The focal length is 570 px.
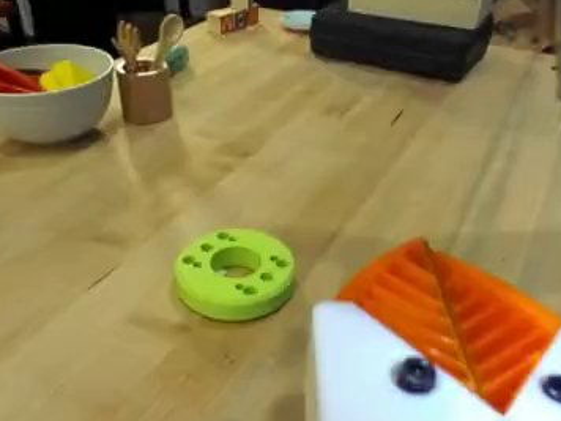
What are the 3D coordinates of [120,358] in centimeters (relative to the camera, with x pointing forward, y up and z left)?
(37.0, -9.6, 10.4)

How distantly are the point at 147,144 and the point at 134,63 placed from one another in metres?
0.090

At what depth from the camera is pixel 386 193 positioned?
0.544 metres

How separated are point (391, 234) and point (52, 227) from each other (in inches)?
11.40

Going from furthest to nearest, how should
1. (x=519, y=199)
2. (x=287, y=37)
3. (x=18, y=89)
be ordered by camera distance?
(x=287, y=37) > (x=18, y=89) > (x=519, y=199)

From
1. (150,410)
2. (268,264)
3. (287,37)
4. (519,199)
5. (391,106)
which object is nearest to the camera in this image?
(150,410)

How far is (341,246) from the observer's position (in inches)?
18.66

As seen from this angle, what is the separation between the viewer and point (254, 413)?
0.336 m

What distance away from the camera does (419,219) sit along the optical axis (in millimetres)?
506

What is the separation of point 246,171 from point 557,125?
379 mm

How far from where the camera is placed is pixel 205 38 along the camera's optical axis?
3.067ft

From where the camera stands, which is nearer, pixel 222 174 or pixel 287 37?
pixel 222 174

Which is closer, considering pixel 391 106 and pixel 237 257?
pixel 237 257

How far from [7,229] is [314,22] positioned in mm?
538

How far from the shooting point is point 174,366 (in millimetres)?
365

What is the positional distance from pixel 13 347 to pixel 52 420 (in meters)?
0.072

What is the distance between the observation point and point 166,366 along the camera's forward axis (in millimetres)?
365

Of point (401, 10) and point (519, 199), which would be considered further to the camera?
point (401, 10)

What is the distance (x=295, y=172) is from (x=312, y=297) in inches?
7.35

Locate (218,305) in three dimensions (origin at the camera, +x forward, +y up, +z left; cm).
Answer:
(38.8, -6.4, 4.2)

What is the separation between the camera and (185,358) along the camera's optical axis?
37.0 cm

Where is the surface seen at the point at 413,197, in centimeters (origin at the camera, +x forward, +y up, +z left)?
(53.9, 1.2, -12.5)

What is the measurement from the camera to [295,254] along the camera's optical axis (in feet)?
1.519
